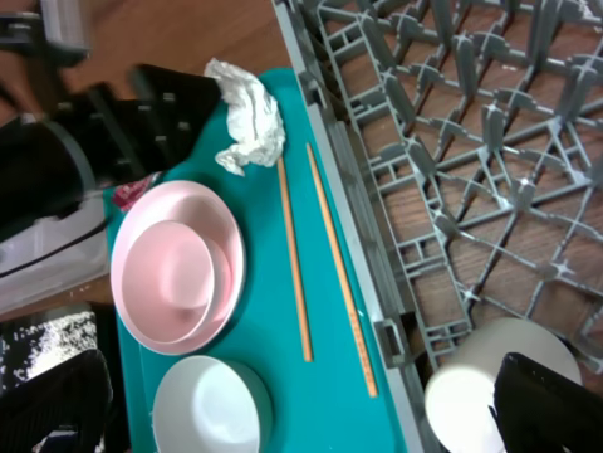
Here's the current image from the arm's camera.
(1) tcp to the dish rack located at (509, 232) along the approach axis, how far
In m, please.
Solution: 0.212 m
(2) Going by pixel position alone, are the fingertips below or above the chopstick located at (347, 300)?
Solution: below
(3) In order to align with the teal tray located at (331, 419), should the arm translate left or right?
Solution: right
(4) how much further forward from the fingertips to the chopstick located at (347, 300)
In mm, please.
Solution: 233 mm
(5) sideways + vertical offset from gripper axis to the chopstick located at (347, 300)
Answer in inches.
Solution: right: 1.6 in; down: 5.6 in
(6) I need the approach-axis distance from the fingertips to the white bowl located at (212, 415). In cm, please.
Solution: 22.4 cm
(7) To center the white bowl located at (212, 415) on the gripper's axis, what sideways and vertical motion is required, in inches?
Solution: left: 3.6 in; down: 10.9 in
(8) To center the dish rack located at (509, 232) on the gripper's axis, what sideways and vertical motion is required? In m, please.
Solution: right: 0.160 m; down: 0.064 m
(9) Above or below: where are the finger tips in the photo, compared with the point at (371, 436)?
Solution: above
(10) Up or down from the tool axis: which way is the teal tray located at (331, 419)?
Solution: down
